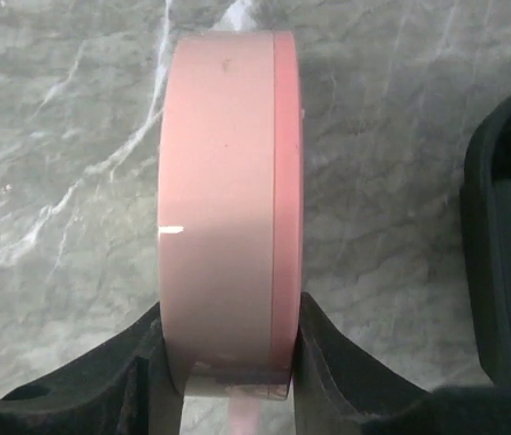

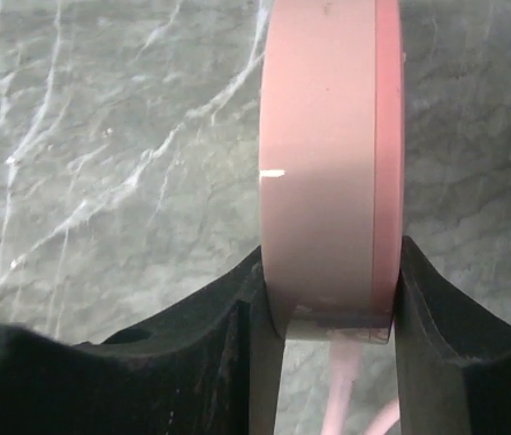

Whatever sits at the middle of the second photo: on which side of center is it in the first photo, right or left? left
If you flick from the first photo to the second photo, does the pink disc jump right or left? right
